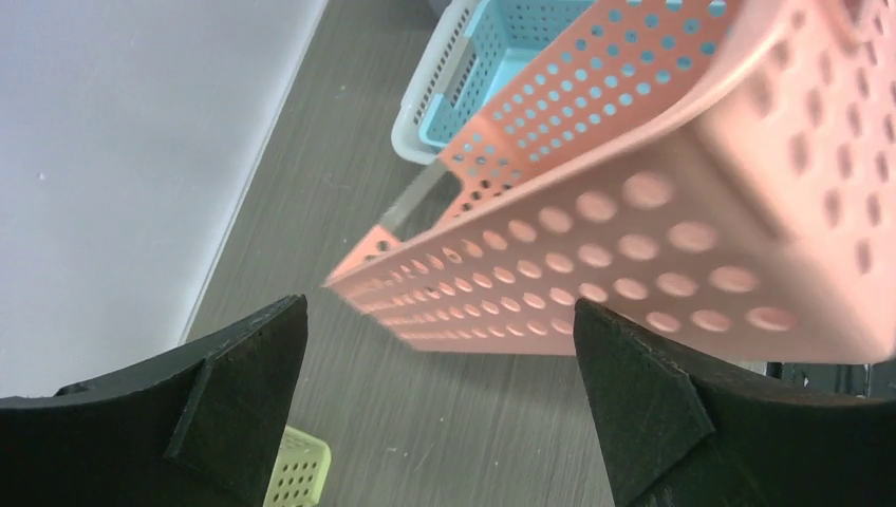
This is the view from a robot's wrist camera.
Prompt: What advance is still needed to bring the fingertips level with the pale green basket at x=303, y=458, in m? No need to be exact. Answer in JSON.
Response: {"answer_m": 0.07}

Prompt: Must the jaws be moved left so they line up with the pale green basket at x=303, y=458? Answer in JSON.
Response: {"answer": true}

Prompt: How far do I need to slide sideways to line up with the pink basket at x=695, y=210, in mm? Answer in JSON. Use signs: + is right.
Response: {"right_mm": 55}

